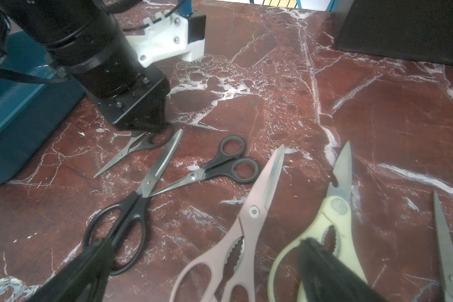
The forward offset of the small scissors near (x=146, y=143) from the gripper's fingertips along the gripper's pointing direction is 17.8 cm.
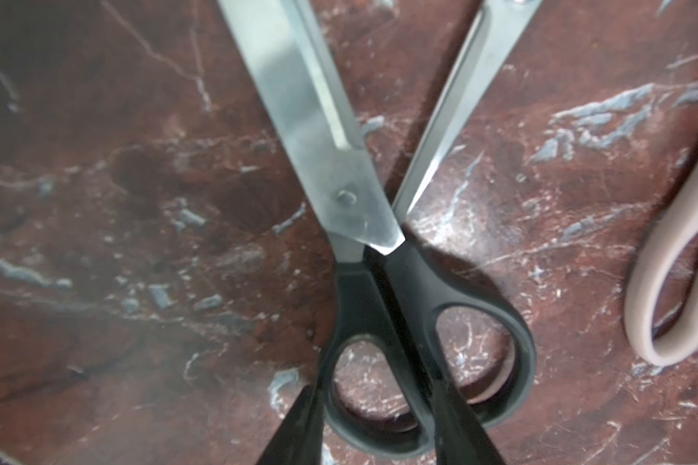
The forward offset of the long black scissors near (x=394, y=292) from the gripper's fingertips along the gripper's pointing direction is 0.5 cm.
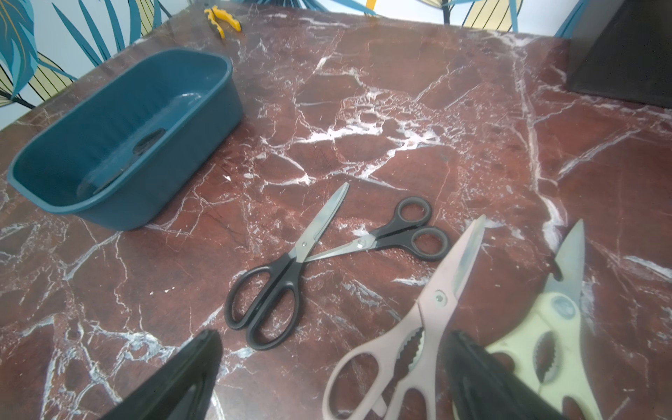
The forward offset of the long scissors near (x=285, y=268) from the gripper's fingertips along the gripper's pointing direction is 11.0 cm.
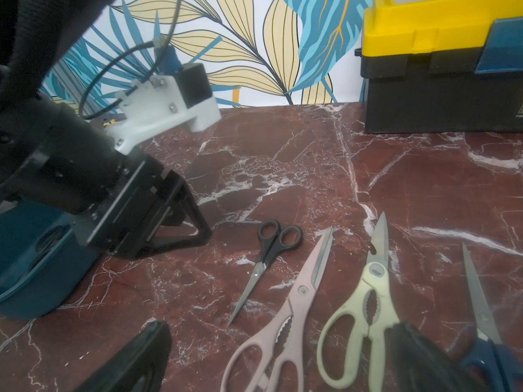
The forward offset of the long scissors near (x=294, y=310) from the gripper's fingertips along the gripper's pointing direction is 10.9 cm.
